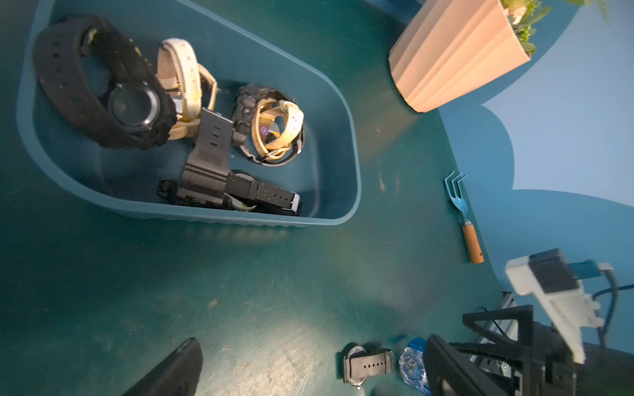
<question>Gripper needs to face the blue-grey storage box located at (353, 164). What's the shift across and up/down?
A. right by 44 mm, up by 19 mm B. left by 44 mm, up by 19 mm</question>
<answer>A</answer>
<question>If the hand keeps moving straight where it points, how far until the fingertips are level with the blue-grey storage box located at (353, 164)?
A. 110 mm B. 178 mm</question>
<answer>B</answer>
